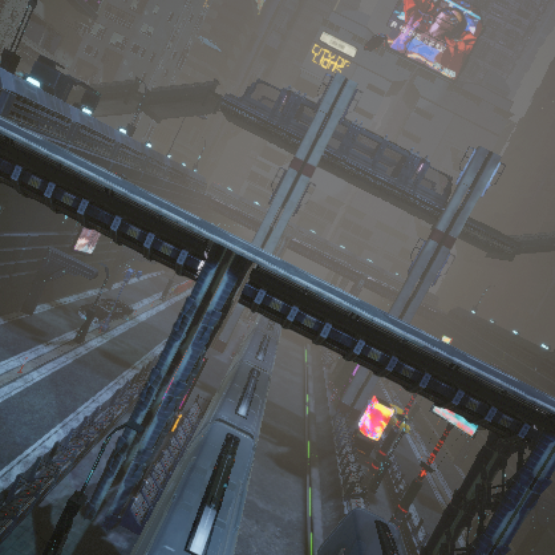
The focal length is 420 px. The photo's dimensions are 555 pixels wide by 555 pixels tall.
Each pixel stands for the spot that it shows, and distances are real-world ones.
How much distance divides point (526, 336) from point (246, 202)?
172 ft

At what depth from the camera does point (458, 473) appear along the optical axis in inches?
1586

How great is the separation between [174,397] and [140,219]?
21.9ft

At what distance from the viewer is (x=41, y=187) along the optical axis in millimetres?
15471

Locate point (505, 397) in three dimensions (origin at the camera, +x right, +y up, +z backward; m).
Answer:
(8.11, -4.26, -15.08)

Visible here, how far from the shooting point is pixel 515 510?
52.0ft

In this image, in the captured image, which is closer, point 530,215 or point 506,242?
point 506,242

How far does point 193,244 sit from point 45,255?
18.8 metres

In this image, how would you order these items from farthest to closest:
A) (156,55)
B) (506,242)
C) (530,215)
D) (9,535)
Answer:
(530,215) > (156,55) > (506,242) > (9,535)

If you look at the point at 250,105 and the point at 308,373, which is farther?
the point at 308,373

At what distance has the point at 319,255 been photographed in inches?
2553

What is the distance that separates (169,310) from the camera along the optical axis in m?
44.8

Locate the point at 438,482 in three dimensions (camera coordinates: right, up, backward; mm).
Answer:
(13645, -17261, -36030)

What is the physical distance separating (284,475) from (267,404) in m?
9.39

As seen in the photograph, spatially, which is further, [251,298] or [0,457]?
[0,457]

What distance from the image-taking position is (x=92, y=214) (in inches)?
609

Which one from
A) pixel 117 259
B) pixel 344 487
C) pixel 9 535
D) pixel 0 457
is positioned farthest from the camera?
pixel 117 259

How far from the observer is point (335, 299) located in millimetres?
14685

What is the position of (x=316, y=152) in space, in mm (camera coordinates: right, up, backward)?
(3504, 11162, -37356)

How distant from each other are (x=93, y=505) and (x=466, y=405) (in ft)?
48.0

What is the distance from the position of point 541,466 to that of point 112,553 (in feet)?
52.7

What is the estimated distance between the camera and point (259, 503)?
79.9 ft

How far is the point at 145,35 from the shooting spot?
58.9m
